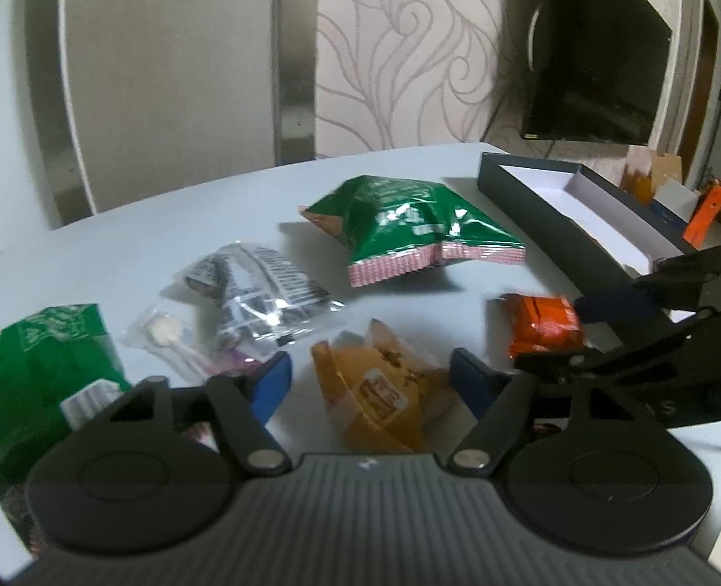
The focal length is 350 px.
Q1. Work out whether the spot at pixel column 576, row 418 or the spot at pixel column 542, row 55 is the more distant one. Tell me briefly.
A1. That's the spot at pixel column 542, row 55.

Q2. Please determine how far apart the spot at pixel column 292, row 69 and the spot at pixel column 542, row 55 are. Tell me briefly.
A2. About 493mm, straight-line.

Q3. Where along the depth axis is the spot at pixel column 188, row 227, counting from the camera? Tell me briefly.
A3. 279mm or so.

Q4. depth from camera for the spot at pixel column 208, row 29
Tell me briefly.
A4. Looks like 298mm.

Q5. How far is the spot at pixel column 152, row 67 from where the picture was taken? Tell me briefly.
A5. Looks like 294mm.

Q6. How far into the scene is the spot at pixel column 183, row 143, counting from the camera? Tell me briefly.
A6. Looks like 376mm.

